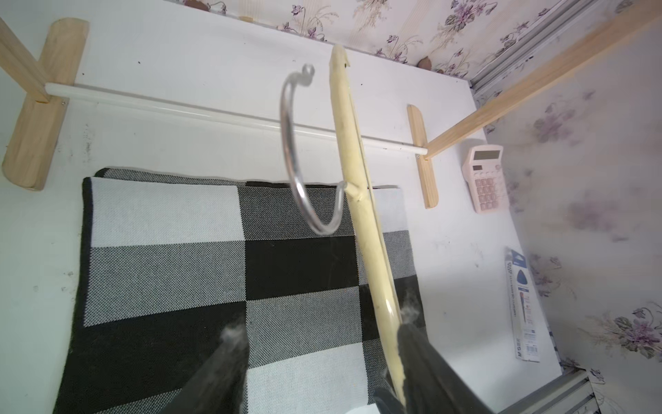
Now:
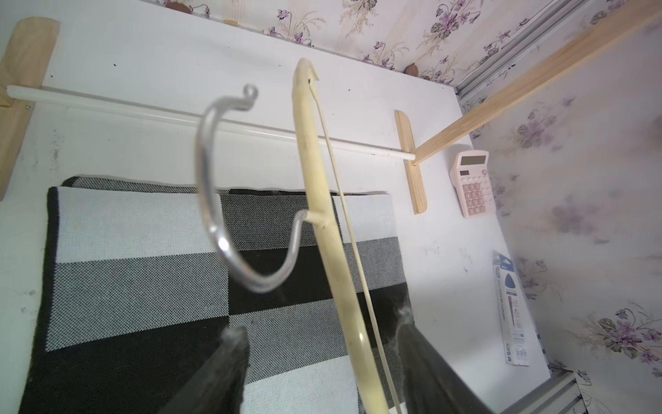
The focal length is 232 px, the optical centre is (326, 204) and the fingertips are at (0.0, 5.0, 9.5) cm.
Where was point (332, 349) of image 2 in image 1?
[343, 336]
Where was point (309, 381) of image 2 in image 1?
[321, 365]
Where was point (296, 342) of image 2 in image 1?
[309, 328]
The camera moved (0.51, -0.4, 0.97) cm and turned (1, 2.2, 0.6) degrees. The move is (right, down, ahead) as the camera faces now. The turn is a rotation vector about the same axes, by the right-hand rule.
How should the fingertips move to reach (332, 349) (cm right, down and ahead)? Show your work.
In image 1: (343, 336)
Lens distortion: small
Corrected for the turn = (343, 336) rotated by (-1, -2.2, -0.6) degrees = (336, 341)
Shift in y = 341 - 349 = -8 px, too small to triangulate
Depth ≈ 32.2 cm
Right of the camera ≈ 0.9 cm
Down from the camera ≈ 18.8 cm
From the fingertips = (right, down, depth) - fingertips = (0.9, 18.8, 32.2) - (0.0, 5.0, 9.5) = (0.9, 13.8, 22.7) cm
Is that point where the fingertips would close? no
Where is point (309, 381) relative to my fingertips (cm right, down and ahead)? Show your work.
In image 1: (321, 365)
Lens distortion: small, but non-square pixels can throw off triangulation
Depth ≈ 29.9 cm
Right of the camera ≈ -2.2 cm
Down from the camera ≈ 21.3 cm
From the fingertips = (right, down, depth) - fingertips = (-2.2, 21.3, 29.9) - (0.0, 5.0, 9.5) = (-2.2, 16.3, 20.4) cm
Is that point where the fingertips would close? no
